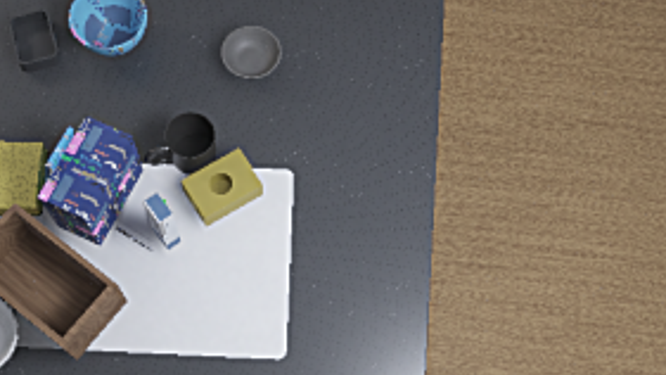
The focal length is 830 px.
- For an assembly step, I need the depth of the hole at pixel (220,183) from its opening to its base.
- 0.027 m.
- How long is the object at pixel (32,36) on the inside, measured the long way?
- 0.080 m.
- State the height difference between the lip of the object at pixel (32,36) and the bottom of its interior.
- 0.020 m.
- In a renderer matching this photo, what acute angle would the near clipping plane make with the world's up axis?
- 67°.
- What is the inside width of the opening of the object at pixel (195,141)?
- 0.068 m.
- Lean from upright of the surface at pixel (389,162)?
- 90°.
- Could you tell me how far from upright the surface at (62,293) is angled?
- 90°.
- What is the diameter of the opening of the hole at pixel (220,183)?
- 0.033 m.
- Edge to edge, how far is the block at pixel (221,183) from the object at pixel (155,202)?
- 0.041 m.
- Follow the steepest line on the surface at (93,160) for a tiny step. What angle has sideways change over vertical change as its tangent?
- 90°.
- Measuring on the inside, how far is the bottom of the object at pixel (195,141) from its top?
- 0.063 m.
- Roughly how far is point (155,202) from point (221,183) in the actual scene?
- 0.147 m.
